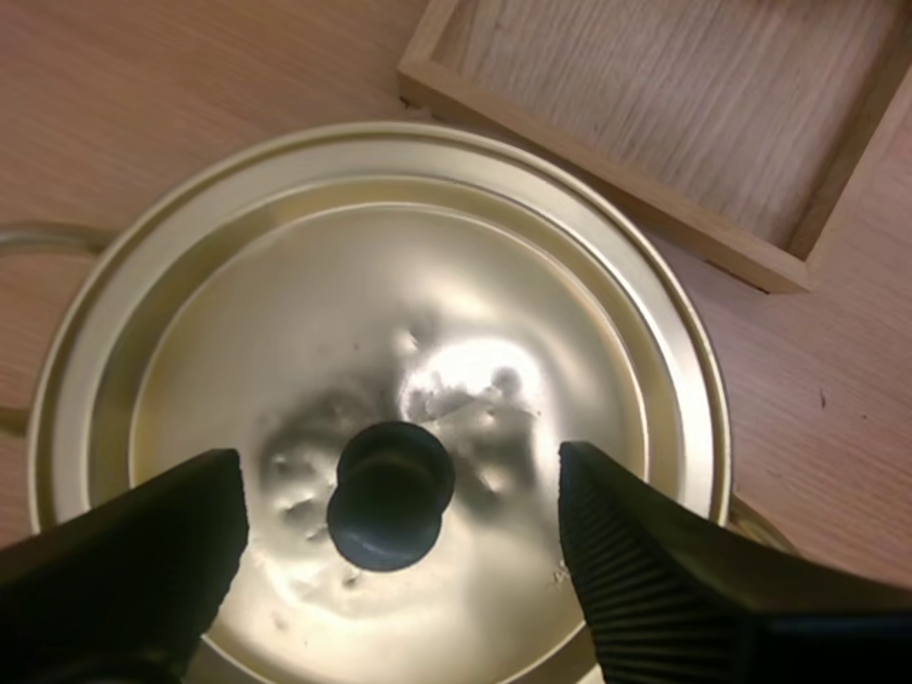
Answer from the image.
Question: With image rows numbered from the top starting at zero, is the row number of the black knob smaller than that of the lid?
Answer: No.

Question: Pulling a blind down over this picture from the top, which disappears first: the lid or the black knob?
Answer: The lid.

